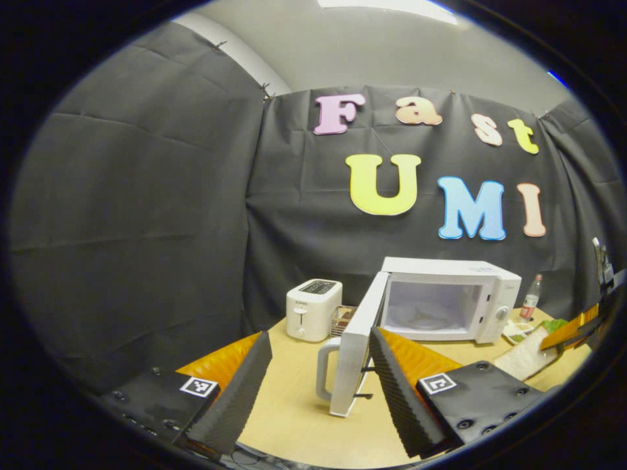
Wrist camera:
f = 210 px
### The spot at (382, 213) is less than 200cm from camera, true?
yes

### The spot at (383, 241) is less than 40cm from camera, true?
no

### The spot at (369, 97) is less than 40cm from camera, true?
no

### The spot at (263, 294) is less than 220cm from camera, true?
yes

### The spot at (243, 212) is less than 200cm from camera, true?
yes

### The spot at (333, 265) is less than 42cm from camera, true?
no

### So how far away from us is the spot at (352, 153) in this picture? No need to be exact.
99cm

